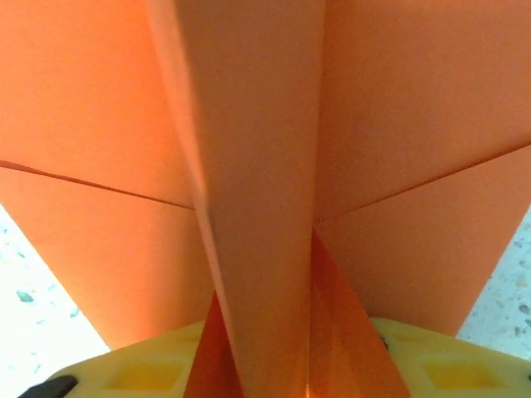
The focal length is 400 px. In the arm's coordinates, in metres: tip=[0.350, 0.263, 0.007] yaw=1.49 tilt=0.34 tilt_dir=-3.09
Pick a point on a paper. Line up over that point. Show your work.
Paper: at (435, 144)
Where the gripper would land: (299, 335)
Error right in the picture ≈ 0.030 m
Error up in the picture ≈ 0.045 m
Picture right, in the arm's axes = (cos(yaw), sin(yaw)) = (cos(1.49), sin(1.49)) = (0.081, 0.997)
Picture up, in the arm's axes = (-sin(yaw), cos(yaw)) = (-0.997, 0.081)
Move = error right × picture right + error up × picture up = 0.030 × (0.081, 0.997) + 0.045 × (-0.997, 0.081) = (-0.042, 0.034) m
New position = tip + move = (0.350, 0.263) + (-0.042, 0.034) = (0.308, 0.297) m
Distance to move = √((-0.042)² + 0.034²) = 0.054 m
Lined up already (within 0.02 m)? 0.054 ≥ 0.02, so no
